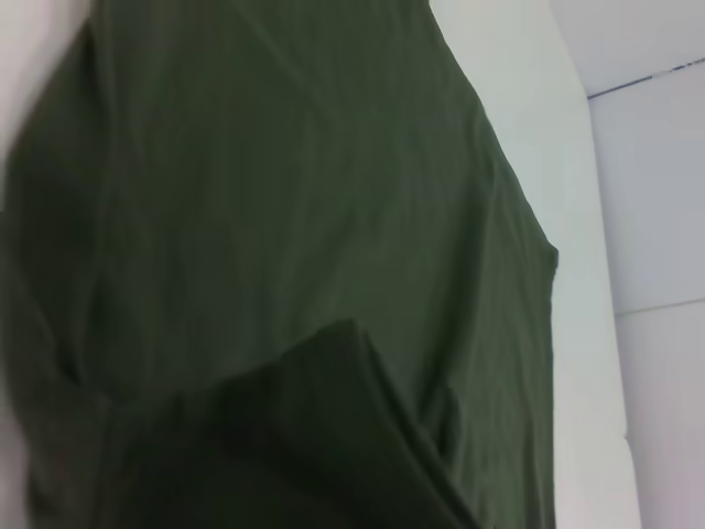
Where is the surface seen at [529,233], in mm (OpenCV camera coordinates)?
(170, -33, 620)

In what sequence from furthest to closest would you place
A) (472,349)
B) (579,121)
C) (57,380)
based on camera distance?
1. (579,121)
2. (472,349)
3. (57,380)

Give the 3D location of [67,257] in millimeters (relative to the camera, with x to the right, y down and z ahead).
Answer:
(-78, -3, 191)

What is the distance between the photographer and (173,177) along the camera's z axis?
231 millimetres

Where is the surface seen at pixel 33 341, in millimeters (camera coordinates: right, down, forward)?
(-81, 19, 177)

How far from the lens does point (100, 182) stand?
0.677ft

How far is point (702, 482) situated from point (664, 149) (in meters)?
0.476

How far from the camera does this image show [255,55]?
0.292m

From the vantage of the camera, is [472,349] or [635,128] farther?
[635,128]

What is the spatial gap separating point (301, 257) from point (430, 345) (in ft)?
0.414

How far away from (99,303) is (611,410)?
71.6 cm

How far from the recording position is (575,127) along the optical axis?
3.144 ft

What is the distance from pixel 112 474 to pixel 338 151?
0.201m

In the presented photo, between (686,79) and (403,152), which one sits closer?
(403,152)

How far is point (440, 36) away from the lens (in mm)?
516

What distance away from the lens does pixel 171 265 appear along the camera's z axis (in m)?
0.221

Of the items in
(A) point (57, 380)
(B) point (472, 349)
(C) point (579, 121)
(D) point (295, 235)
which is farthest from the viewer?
(C) point (579, 121)

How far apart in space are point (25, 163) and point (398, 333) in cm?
21.3

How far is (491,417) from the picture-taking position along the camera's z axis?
0.445 metres

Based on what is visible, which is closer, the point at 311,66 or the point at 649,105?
the point at 311,66

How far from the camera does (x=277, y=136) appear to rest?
0.292 m

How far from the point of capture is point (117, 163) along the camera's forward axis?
0.699ft

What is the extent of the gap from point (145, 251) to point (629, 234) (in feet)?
2.960
